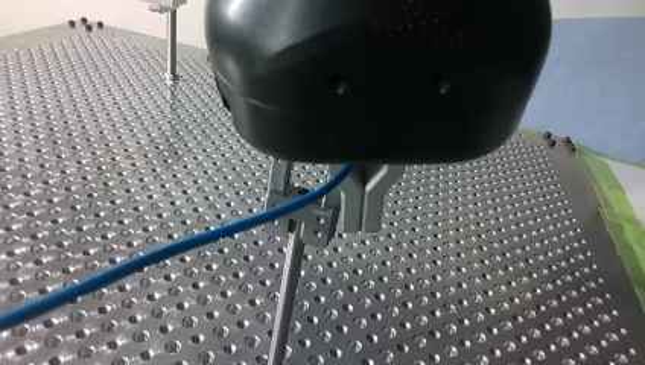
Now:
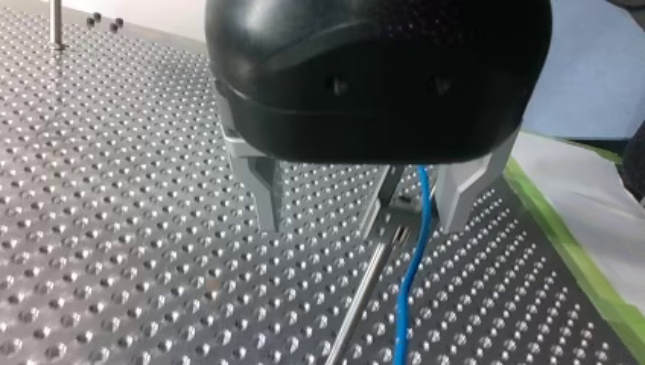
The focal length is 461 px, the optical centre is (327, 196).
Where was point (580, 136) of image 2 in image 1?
out of view
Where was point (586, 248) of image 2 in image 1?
out of view
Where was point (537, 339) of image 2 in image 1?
out of view
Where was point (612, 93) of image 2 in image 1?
out of view
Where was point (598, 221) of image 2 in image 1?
out of view
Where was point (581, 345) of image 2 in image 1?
out of view
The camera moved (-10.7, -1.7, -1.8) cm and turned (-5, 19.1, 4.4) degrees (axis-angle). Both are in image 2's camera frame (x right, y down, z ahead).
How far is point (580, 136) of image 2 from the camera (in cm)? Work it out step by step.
Match in image 1: out of view, so can't triangulate
Depth by eye ~ 84.5 cm
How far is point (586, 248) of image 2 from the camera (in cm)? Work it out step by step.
Match in image 1: out of view, so can't triangulate
Depth by eye ~ 49.2 cm
